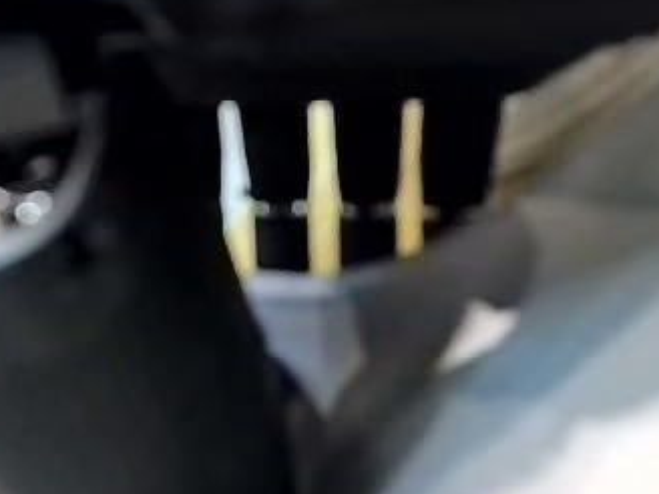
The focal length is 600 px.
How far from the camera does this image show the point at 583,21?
5.3 centimetres

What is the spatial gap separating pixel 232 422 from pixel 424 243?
2.63 inches

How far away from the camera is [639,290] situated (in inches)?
3.97

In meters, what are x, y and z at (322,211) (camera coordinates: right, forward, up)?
(-0.001, 0.124, 0.007)

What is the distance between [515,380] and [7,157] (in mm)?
80

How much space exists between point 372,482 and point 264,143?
0.064 meters

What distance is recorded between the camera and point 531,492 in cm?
8.0

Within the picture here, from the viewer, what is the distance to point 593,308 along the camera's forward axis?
0.337 ft

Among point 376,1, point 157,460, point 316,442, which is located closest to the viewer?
point 376,1

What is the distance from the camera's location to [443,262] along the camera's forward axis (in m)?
0.121

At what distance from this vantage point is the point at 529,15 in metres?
0.052

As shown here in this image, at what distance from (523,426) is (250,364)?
0.044m

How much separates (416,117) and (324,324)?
44 millimetres

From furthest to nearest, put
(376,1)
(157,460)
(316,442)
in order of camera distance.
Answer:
1. (316,442)
2. (157,460)
3. (376,1)

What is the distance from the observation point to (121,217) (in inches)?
2.19

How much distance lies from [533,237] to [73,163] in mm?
92

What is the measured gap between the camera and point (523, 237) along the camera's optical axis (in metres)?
0.121

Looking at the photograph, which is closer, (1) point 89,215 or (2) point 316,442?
(1) point 89,215

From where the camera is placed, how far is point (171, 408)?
0.221ft

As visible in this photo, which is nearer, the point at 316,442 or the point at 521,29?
the point at 521,29

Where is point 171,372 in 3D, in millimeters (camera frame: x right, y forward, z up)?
(-16, 65, -13)

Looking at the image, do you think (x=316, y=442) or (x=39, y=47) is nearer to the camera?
(x=39, y=47)

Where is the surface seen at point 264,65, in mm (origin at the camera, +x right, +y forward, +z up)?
(-6, 56, 17)
